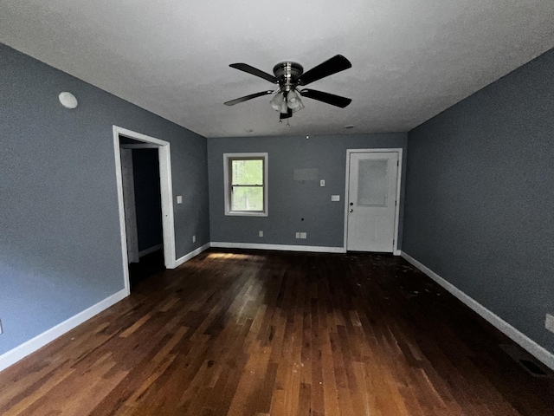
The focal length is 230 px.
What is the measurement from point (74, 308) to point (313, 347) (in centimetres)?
233

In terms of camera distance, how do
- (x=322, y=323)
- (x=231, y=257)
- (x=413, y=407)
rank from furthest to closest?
(x=231, y=257)
(x=322, y=323)
(x=413, y=407)

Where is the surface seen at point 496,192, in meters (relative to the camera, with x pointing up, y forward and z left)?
(0.15, 2.25, -2.18)

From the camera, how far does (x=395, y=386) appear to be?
156 cm

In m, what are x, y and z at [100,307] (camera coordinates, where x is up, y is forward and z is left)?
(-1.09, 2.50, 1.94)

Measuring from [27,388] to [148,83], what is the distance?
2.65 meters

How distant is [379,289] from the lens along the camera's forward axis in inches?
120

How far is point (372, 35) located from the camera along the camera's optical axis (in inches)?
62.7

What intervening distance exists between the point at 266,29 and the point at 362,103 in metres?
1.79

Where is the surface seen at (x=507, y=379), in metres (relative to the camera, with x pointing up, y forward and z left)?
(-1.22, 1.62, -1.65)

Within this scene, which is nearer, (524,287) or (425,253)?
(524,287)

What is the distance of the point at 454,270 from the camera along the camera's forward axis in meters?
2.89

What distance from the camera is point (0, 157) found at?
1688 mm

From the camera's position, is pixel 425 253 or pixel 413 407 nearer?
pixel 413 407

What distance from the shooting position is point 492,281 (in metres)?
2.29

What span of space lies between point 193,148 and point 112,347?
11.2 ft

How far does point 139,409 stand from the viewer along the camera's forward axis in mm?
1393

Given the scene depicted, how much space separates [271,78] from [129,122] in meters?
2.09

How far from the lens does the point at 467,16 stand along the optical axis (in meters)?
1.41

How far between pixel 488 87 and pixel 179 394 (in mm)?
3844

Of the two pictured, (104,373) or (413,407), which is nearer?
(413,407)

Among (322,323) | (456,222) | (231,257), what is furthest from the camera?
(231,257)

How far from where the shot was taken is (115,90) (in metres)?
2.50
